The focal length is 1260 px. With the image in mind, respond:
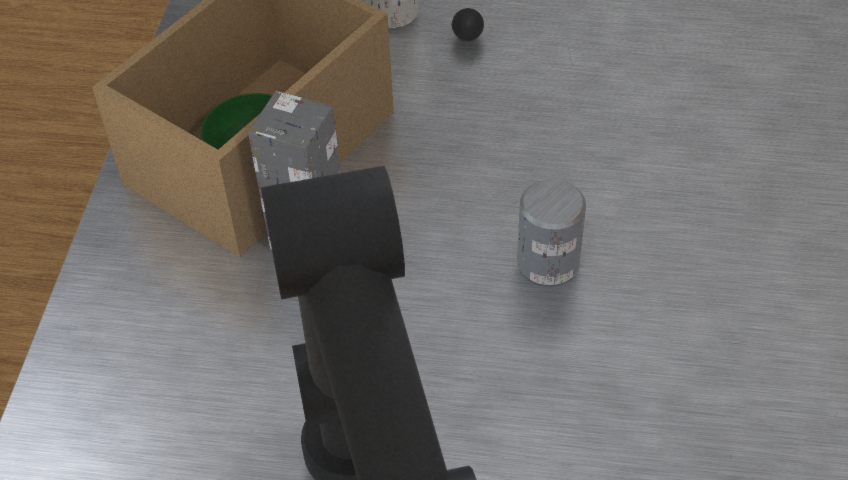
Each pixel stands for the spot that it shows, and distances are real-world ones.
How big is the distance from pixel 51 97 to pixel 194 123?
1.093 m

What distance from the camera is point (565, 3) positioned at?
179.2cm

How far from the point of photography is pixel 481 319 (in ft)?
4.751

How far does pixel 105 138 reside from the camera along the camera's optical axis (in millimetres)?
2534

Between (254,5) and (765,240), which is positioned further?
(254,5)

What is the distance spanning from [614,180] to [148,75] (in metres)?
0.585

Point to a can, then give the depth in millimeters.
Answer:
[550, 231], 1396 millimeters

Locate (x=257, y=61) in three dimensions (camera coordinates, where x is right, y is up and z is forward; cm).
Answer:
(-22.2, 23.8, 168.9)

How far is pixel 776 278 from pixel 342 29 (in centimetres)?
61.1

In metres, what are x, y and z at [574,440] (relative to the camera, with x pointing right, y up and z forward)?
(0.160, -0.213, 1.345)

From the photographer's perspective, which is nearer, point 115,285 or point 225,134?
point 115,285

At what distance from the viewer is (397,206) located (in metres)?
1.560

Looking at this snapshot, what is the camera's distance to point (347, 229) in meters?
0.845

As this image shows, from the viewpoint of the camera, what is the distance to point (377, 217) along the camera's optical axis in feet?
2.783

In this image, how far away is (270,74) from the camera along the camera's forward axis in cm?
171.1

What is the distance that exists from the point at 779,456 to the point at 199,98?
0.831 m

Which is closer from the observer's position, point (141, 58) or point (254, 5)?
point (141, 58)

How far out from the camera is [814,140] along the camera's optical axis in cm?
161.2
